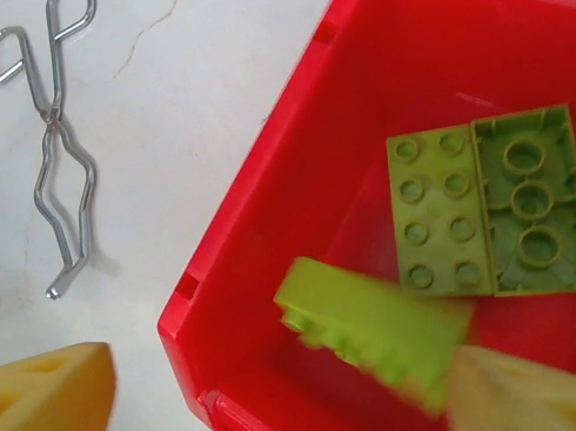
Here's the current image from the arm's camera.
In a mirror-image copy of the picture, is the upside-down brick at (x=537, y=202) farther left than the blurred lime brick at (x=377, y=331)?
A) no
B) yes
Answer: B) yes
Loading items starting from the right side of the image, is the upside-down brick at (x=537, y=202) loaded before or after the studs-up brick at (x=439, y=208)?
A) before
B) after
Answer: A) before
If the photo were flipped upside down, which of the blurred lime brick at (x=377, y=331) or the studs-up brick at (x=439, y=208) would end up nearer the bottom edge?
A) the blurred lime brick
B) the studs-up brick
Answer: B) the studs-up brick
